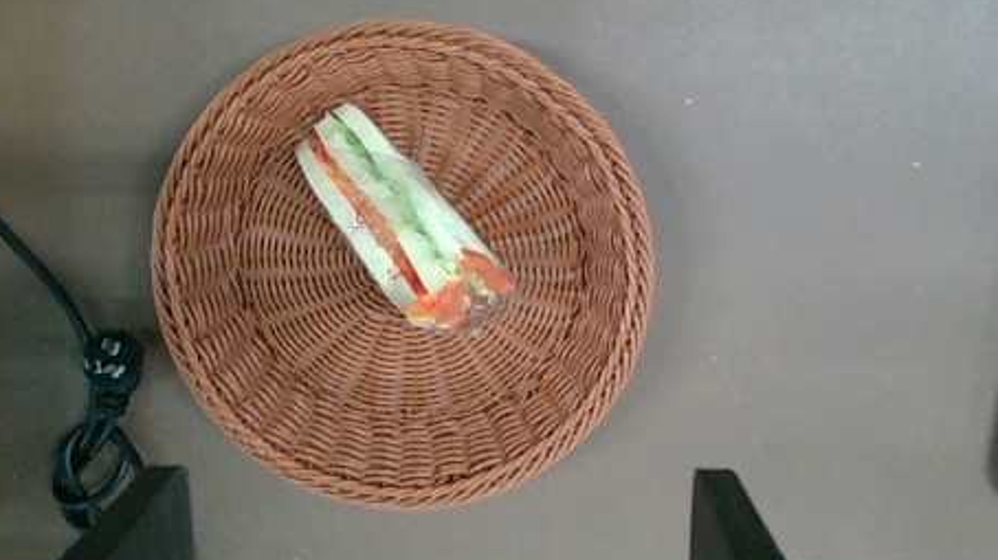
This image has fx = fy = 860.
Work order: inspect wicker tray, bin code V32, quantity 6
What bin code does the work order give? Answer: Bin code V32
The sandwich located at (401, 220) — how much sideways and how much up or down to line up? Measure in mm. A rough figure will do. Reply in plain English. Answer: The offset is 43mm to the left and 0mm up.
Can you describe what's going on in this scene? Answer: A wrapped sandwich lies in a round woven basket on a plain grey surface. A black cable with a plug is coiled off to the left, and two dark gripper fingers poke in along the bottom edge.
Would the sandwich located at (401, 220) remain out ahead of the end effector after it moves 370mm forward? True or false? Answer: False
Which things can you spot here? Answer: I can see a wicker basket, a sandwich, a black cable with a plug, and the dark tips of a gripper.
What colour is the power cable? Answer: The power cable is black.
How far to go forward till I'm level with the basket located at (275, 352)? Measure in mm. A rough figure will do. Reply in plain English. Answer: Roughly 375mm ahead of the tips.
